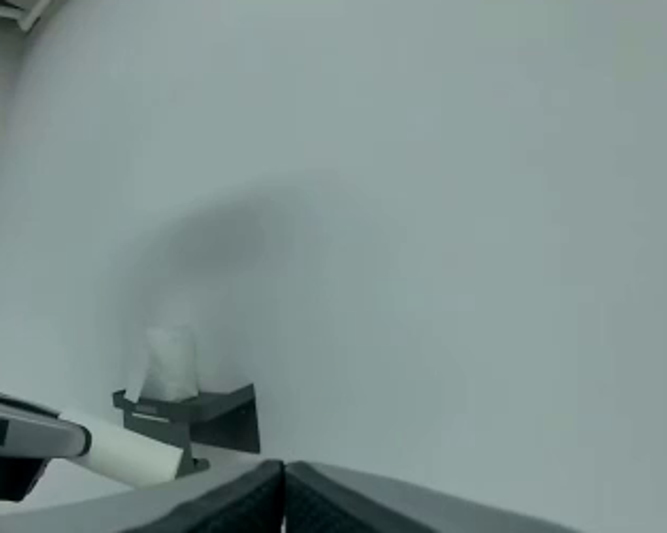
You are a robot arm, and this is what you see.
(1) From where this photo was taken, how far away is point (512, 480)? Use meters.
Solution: 0.287 m
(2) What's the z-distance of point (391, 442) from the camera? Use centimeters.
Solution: 33.3 cm
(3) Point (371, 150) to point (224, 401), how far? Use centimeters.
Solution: 35.1 cm
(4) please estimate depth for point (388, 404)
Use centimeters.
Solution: 34.2 cm
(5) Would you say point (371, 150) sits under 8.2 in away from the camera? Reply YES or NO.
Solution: NO
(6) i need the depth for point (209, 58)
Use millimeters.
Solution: 507 mm
